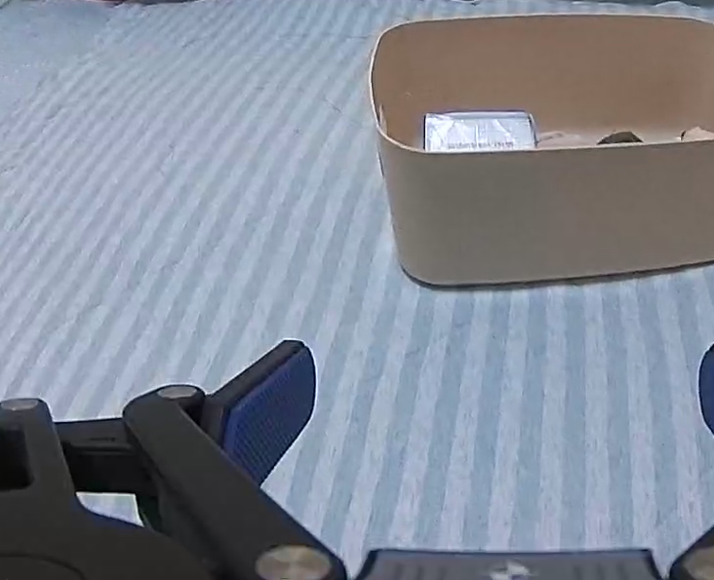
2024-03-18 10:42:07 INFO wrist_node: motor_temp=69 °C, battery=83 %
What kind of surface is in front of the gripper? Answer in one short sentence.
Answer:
It is a cloth with light blue and whitish stripes.
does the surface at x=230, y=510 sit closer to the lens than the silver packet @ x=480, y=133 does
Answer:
Yes
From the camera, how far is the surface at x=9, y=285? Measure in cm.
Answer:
54.9
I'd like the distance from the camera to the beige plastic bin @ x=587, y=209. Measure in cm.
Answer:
43.8
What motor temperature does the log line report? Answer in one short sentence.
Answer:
The motor temperature is 69 °C.
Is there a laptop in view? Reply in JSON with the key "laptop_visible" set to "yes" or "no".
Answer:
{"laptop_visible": "no"}
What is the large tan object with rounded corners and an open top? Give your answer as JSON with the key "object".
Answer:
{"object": "storage bin"}
